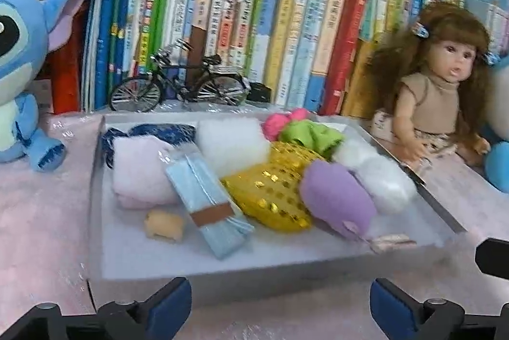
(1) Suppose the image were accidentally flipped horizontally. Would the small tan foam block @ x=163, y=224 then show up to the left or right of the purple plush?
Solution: right
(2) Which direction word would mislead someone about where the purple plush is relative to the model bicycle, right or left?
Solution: left
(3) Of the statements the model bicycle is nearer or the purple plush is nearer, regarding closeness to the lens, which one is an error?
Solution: the model bicycle is nearer
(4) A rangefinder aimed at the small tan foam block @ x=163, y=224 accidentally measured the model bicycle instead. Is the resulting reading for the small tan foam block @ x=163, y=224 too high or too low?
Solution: too high
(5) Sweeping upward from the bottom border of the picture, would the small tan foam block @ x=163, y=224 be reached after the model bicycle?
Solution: no
